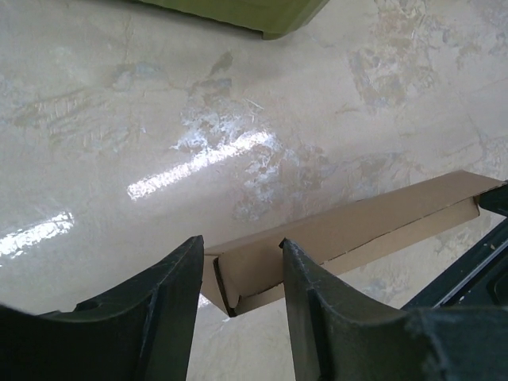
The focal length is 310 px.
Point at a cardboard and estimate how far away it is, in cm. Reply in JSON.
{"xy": [350, 236], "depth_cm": 18.5}
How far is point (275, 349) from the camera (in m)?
0.30
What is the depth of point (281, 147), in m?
0.32
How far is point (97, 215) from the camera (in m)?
0.26
